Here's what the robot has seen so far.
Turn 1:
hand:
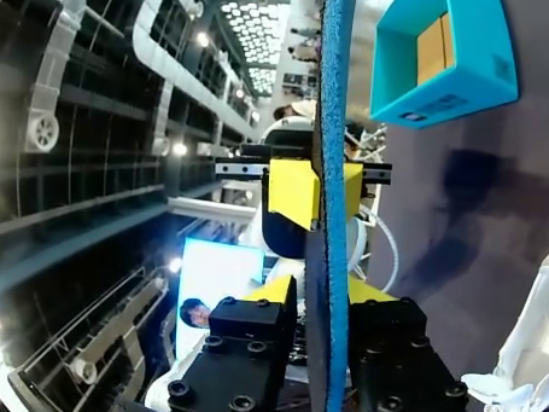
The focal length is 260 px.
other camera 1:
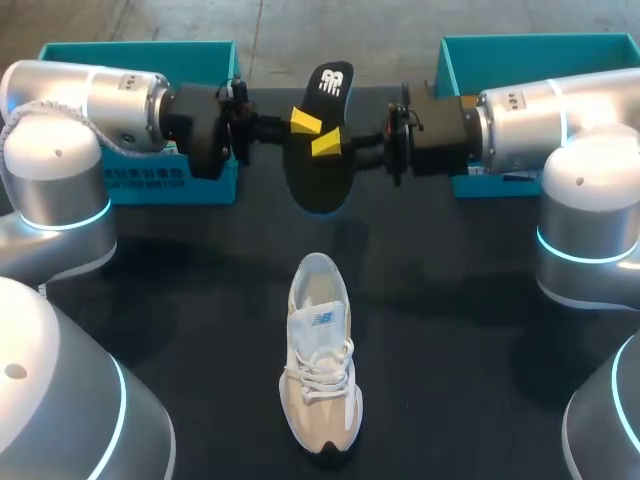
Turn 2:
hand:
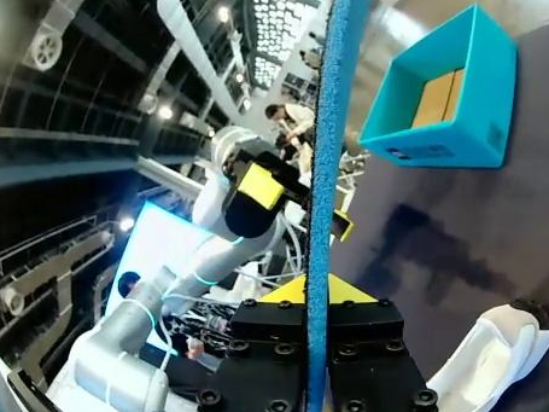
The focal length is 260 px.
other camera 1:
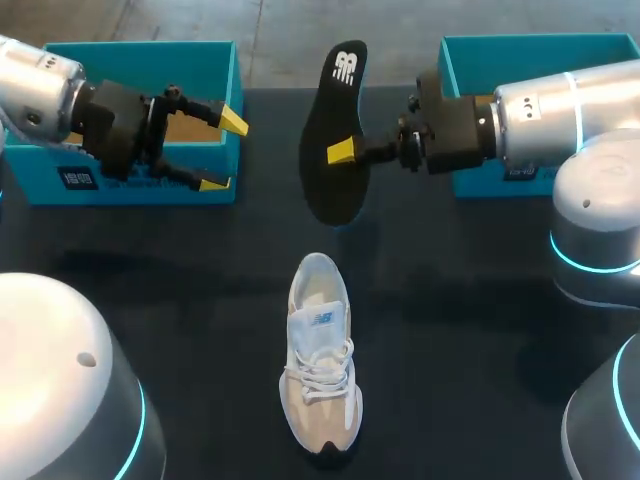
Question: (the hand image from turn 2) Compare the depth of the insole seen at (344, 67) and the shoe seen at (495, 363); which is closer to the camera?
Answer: the insole

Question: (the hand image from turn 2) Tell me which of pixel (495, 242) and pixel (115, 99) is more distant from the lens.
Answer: pixel (115, 99)

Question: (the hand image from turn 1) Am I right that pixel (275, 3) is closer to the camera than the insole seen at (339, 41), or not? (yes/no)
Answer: no

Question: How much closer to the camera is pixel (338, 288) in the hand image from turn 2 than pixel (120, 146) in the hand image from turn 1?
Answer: 5.0m

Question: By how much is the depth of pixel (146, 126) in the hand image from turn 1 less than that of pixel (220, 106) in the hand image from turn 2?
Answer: 1.8m

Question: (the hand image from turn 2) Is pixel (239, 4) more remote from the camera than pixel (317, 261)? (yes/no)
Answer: yes

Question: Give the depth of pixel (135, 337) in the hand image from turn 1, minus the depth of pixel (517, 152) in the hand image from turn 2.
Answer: 5.1m

